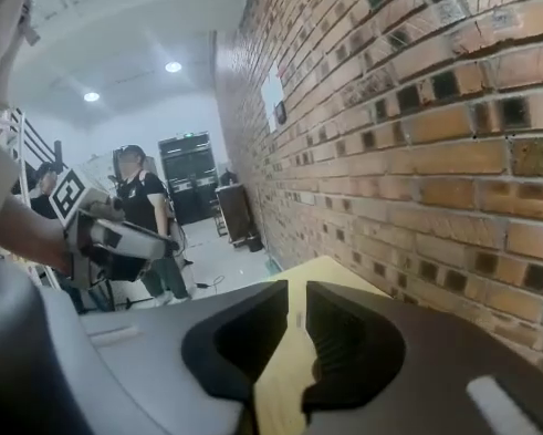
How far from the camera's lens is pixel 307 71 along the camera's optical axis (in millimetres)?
432

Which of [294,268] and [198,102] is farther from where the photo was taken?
[198,102]

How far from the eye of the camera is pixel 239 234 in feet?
9.31

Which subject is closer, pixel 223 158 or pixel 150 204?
pixel 150 204

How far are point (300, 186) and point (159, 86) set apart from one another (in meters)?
6.37

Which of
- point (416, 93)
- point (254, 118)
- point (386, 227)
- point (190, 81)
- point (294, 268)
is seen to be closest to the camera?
point (416, 93)

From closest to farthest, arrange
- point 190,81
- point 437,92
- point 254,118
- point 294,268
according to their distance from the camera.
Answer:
point 437,92, point 294,268, point 254,118, point 190,81

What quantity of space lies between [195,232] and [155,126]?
3593 millimetres

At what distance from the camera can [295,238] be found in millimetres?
1071

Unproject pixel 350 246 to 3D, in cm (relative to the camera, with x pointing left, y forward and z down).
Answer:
(-26.9, 53.6, 10.5)

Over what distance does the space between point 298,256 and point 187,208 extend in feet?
16.85

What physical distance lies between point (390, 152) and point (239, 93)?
175.4 centimetres

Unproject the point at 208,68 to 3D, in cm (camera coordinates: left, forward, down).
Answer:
(229.6, 422.6, -483.5)

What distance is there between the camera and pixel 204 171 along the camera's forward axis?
5206 mm

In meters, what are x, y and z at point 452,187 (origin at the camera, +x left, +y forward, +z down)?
(-0.304, 0.181, -0.044)

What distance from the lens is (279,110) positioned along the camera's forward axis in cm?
70.9

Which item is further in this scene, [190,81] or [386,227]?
[190,81]

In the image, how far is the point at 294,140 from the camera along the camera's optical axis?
68.4 centimetres

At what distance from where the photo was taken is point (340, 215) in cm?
54.1

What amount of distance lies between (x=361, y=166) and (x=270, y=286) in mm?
401

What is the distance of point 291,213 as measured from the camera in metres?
1.02

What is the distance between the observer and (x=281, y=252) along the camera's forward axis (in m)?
1.61

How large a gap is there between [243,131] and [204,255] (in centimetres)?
226.4
